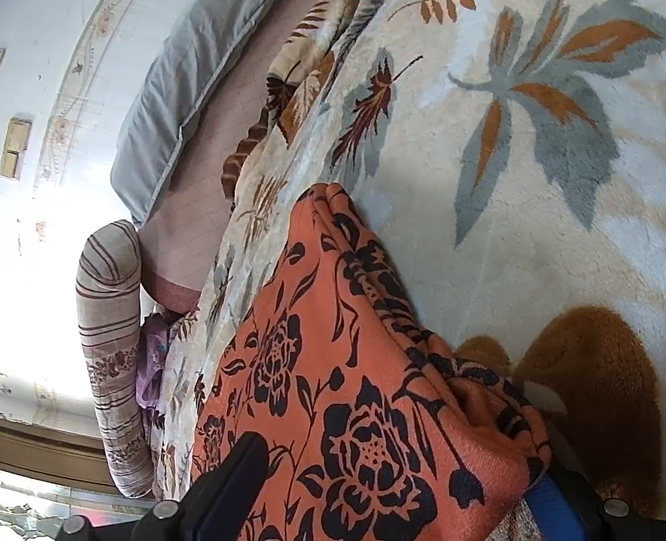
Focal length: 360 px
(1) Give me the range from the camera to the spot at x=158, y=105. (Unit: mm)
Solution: 513 millimeters
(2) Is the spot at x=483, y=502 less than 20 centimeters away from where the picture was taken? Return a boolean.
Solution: True
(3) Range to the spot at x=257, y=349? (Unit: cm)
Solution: 29.1 centimeters
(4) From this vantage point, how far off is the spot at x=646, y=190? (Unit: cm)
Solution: 8.1 centimeters
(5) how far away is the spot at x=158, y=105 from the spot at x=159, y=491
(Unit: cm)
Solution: 88.3 centimeters
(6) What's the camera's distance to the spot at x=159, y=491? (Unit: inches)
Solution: 29.1 inches
